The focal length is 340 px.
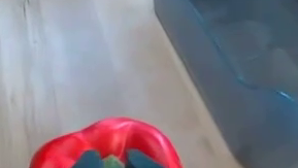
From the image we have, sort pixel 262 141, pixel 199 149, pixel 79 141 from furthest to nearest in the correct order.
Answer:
pixel 199 149, pixel 262 141, pixel 79 141

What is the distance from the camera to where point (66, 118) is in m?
0.222

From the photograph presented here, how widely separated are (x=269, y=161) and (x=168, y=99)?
0.076 meters

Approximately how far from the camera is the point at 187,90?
240mm

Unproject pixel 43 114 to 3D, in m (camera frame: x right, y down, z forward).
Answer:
(-0.073, 0.021, 0.223)

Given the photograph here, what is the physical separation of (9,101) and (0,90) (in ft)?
0.045

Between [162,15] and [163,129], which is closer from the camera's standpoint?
[163,129]

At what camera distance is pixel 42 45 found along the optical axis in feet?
0.859

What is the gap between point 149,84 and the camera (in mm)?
242

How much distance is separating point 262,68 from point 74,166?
0.648 feet

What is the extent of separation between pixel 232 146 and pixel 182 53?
7.6 cm

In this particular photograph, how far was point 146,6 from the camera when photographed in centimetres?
29.1

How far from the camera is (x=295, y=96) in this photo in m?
0.242

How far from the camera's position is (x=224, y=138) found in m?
0.216

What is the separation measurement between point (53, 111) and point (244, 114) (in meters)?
0.122

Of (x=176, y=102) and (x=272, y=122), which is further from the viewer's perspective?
(x=176, y=102)

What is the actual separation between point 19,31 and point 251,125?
0.640ft

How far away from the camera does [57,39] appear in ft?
0.871

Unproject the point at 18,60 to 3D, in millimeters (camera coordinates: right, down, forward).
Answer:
(-103, -19, 251)

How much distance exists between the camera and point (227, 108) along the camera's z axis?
0.645 feet

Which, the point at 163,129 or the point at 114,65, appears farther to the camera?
the point at 114,65

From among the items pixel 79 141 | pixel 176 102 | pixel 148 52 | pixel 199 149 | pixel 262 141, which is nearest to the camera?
pixel 79 141

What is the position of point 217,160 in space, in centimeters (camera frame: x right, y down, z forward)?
(4.0, 4.6, 21.0)
